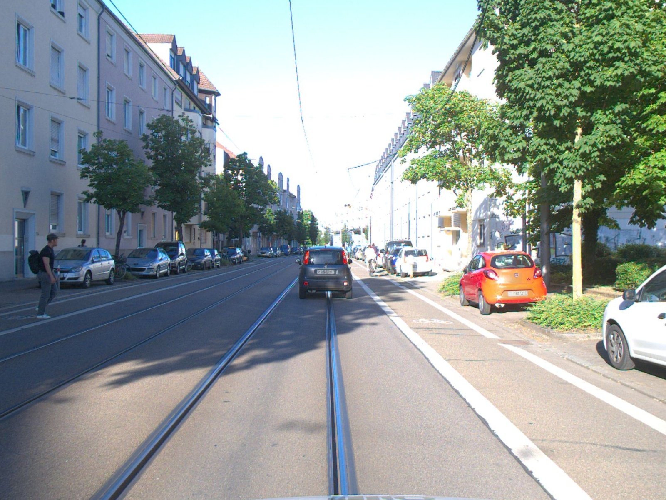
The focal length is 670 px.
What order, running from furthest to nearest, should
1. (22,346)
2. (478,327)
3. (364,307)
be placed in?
(364,307), (478,327), (22,346)

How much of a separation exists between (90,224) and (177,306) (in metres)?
20.4

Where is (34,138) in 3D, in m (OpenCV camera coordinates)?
(-12.47, -4.43, 28.33)

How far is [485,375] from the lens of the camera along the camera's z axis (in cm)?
824

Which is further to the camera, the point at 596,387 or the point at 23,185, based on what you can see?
the point at 23,185

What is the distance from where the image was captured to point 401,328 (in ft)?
41.4

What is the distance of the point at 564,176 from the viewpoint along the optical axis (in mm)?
13412

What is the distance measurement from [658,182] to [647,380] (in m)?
7.95

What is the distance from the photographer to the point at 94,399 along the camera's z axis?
656 centimetres

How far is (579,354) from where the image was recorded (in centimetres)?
1018

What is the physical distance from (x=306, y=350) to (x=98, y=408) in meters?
3.83

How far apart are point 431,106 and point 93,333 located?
13.6m

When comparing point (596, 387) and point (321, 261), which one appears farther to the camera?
point (321, 261)

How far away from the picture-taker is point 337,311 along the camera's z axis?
15.6 meters

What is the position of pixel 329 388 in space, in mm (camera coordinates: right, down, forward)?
(-40, 1410, 7177)

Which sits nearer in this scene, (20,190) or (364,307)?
(364,307)

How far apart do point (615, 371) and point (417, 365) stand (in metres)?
2.64

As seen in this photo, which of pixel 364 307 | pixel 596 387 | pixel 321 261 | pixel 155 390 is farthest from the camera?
pixel 321 261

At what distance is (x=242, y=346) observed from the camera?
10.3 meters

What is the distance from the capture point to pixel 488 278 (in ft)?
53.9

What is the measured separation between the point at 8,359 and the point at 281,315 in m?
6.41

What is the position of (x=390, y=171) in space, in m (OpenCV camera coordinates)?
(6.77, -8.87, 79.28)

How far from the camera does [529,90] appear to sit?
12.4 metres
